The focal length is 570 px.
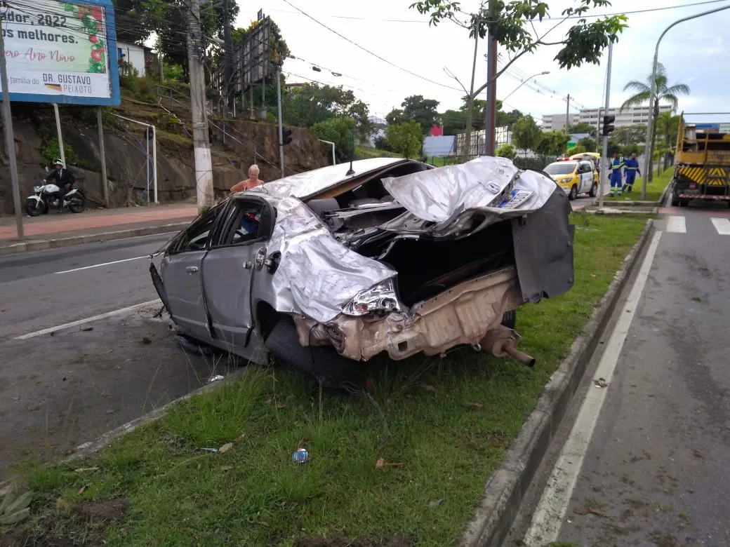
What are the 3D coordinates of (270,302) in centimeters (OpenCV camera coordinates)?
(-64, 20, 391)

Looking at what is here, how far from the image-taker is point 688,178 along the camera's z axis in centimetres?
2014

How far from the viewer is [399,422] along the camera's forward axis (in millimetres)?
3713

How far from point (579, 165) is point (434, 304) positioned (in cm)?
2501

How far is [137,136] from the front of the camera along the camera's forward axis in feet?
73.7

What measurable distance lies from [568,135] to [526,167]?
5681 centimetres

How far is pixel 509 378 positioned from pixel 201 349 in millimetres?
2824

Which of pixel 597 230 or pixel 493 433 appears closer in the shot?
pixel 493 433

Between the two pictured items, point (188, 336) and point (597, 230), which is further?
point (597, 230)

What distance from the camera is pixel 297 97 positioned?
38812 millimetres

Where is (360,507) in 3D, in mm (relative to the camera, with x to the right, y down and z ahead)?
(-23, 1165, 2852)

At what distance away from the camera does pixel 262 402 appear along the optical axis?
3973 mm

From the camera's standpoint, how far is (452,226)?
362 centimetres

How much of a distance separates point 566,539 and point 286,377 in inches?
84.9

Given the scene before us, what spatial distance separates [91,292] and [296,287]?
561 cm

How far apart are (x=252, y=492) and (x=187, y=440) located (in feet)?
2.61

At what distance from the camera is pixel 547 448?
388 centimetres

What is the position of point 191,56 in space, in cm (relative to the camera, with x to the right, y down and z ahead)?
(-488, -611, 1611)

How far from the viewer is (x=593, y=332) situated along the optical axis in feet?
19.3

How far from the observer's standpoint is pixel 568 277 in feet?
14.4

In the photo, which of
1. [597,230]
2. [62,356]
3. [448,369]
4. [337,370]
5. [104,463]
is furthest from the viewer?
[597,230]

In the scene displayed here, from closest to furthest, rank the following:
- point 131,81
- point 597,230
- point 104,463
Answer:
point 104,463 < point 597,230 < point 131,81

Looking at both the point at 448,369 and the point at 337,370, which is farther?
the point at 448,369
